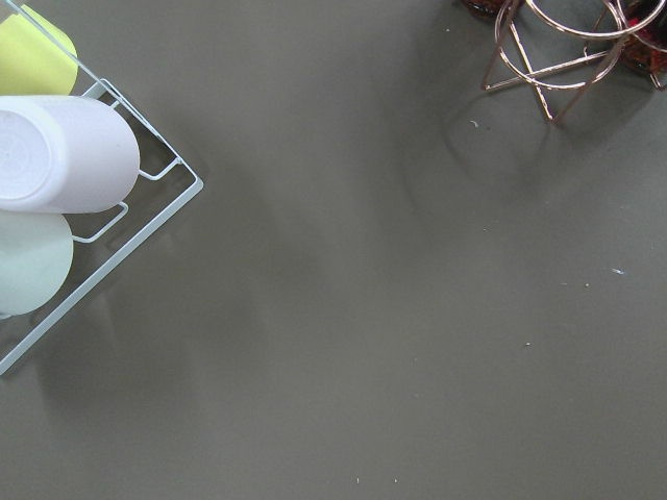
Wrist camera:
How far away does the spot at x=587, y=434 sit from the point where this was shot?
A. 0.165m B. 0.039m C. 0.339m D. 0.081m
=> C. 0.339m
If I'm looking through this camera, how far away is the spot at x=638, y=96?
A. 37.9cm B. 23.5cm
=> A. 37.9cm
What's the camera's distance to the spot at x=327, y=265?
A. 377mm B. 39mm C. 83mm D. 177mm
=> A. 377mm
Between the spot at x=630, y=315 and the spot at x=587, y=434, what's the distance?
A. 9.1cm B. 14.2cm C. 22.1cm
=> A. 9.1cm
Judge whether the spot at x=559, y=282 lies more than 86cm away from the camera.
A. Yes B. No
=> B. No
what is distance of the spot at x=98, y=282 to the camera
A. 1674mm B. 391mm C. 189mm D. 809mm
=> B. 391mm
